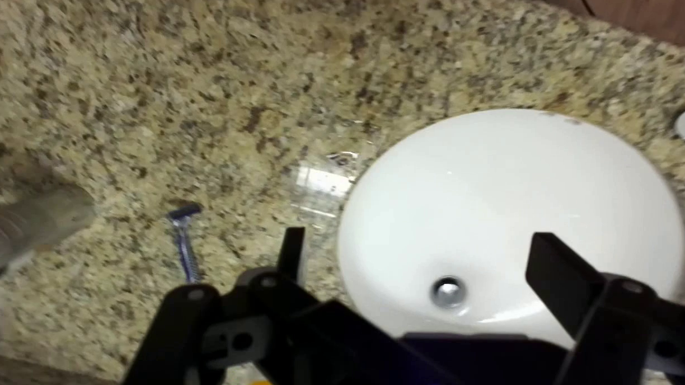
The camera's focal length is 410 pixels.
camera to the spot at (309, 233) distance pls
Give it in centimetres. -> Roughly 47.2 centimetres
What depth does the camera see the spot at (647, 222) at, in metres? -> Roughly 0.490 metres
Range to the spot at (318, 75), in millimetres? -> Roughly 429 millimetres
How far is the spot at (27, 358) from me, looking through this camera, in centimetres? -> Roughly 49.8 centimetres
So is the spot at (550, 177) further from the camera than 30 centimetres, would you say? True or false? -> True
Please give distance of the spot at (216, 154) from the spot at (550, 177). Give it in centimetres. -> Roughly 37.4 centimetres
